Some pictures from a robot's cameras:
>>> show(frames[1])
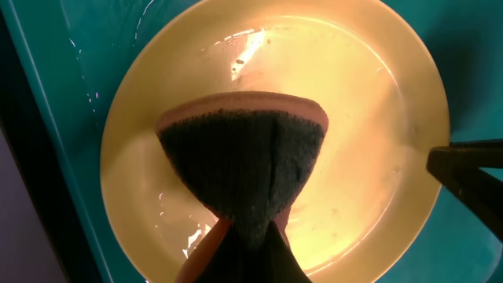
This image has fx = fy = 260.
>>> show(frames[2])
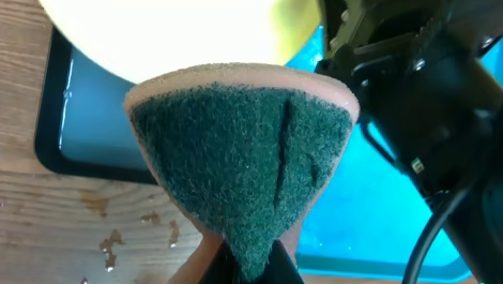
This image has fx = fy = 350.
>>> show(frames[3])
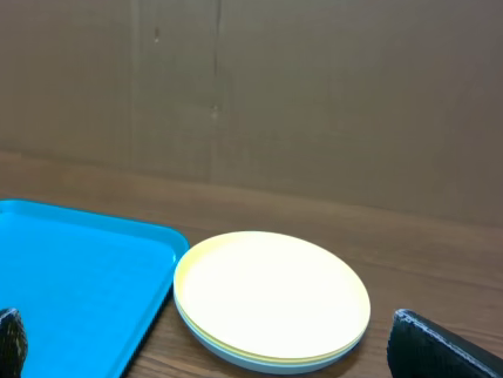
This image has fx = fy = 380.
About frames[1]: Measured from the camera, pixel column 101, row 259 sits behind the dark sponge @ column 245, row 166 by 6.0 cm.
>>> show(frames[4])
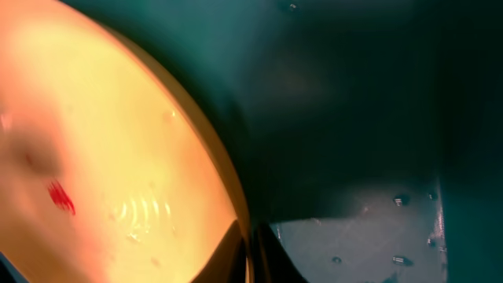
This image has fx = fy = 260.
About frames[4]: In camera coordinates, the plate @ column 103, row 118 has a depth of 11.3 cm.
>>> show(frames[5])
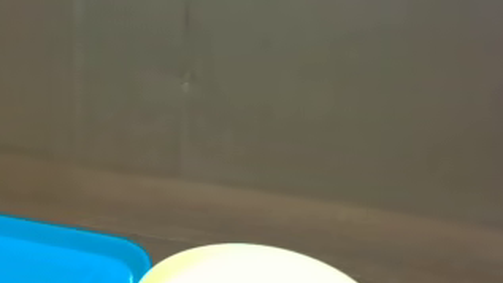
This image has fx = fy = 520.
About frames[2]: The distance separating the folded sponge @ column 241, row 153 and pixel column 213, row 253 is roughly 2.7 cm.
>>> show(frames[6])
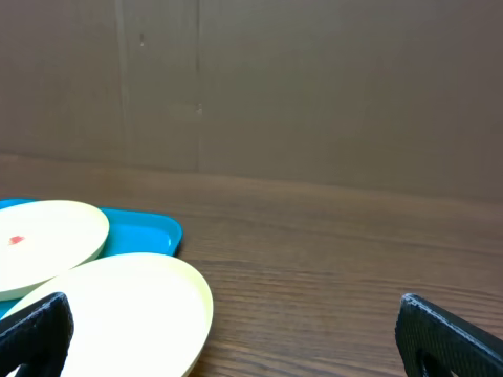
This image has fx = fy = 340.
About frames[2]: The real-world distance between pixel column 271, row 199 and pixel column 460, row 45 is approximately 12.7 cm.
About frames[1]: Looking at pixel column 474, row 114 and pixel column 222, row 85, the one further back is pixel column 474, row 114.
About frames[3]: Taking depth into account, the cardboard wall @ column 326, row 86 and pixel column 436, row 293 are 31.1 cm apart.
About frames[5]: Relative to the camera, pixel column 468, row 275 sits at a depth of 50.4 cm.
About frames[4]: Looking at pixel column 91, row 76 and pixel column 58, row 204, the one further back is pixel column 58, row 204.
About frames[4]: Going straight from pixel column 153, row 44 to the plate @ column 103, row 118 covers 4.3 cm.
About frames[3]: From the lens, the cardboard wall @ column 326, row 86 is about 57.4 cm away.
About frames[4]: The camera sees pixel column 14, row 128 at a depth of 13.9 cm.
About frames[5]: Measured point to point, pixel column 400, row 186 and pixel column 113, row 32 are 38.4 cm apart.
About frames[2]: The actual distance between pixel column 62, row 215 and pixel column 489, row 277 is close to 33.4 cm.
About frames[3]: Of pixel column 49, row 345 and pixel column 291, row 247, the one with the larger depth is pixel column 291, row 247.
